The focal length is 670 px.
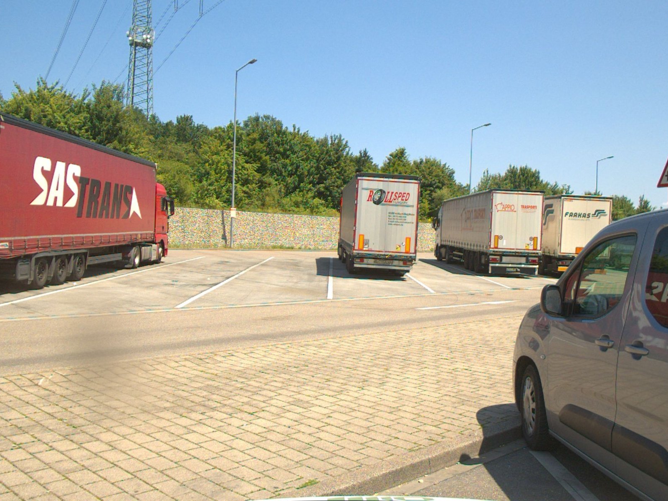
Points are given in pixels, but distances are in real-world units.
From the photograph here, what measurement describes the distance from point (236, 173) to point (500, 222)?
26.5 meters

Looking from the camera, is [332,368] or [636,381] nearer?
[636,381]

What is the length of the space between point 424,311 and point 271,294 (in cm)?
549

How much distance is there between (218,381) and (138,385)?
77 cm

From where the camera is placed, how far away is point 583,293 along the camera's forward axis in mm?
4563

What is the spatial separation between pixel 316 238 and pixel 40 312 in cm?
4119

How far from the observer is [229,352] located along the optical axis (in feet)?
27.1

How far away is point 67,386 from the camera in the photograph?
20.7 feet

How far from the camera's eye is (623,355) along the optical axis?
3687mm

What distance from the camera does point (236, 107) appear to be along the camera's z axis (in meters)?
47.9

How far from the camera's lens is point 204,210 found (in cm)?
4740

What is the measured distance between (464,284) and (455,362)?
18.1m

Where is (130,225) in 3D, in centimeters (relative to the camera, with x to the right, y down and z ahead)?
(-747, -88, 2481)

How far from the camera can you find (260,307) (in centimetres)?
1622

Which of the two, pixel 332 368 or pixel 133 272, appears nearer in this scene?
pixel 332 368

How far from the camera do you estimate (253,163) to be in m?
55.4

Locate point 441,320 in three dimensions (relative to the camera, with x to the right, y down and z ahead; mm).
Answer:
(2161, 1328, 13509)

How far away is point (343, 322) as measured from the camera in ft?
42.2

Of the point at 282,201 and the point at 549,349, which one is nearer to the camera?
the point at 549,349

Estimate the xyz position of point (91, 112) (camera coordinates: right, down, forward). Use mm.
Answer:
(-15900, -8572, 44346)

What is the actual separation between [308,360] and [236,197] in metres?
44.8

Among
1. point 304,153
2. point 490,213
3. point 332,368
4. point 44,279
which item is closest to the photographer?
point 332,368

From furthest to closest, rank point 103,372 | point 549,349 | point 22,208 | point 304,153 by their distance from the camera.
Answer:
point 304,153, point 22,208, point 103,372, point 549,349
